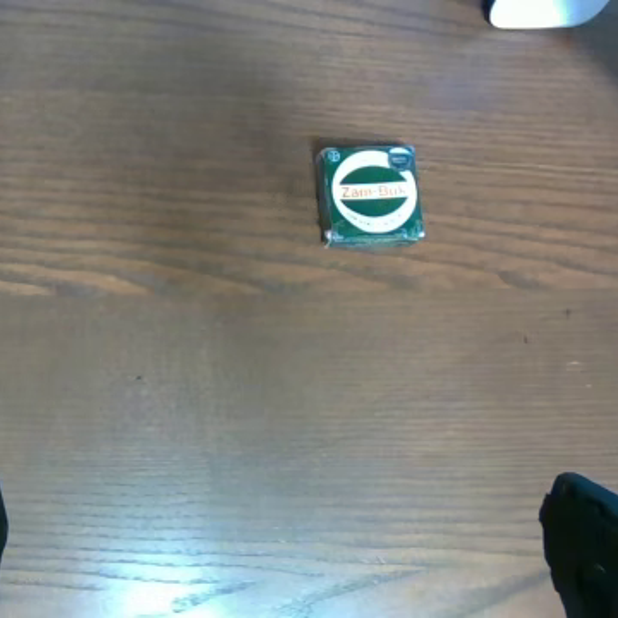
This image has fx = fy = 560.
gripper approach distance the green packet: 11.3 inches
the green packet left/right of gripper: Right
